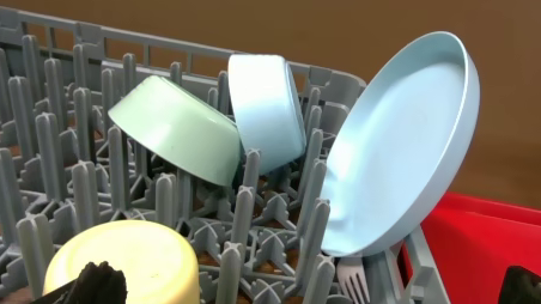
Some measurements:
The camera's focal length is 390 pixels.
From where the picture was taken, the white fork seen at x=351, y=281 is about 28.4 centimeters away.
The direct distance between the spot at pixel x=204, y=4 and the white fork seen at x=351, y=281 works out to 44.1 centimeters.
From the lens, the spot at pixel x=285, y=122 is about 33.2 centimeters away.
From where the picture was taken, the spot at pixel x=279, y=253 is about 30.8 centimeters away.
The spot at pixel x=200, y=268 has a depth from the camera of 29.4 centimeters.
When the spot at pixel x=204, y=4 and the spot at pixel x=97, y=293 are compared by camera distance, the farther is the spot at pixel x=204, y=4.
Of the spot at pixel x=236, y=19 and the spot at pixel x=419, y=228, nearest the camera position is the spot at pixel x=419, y=228.
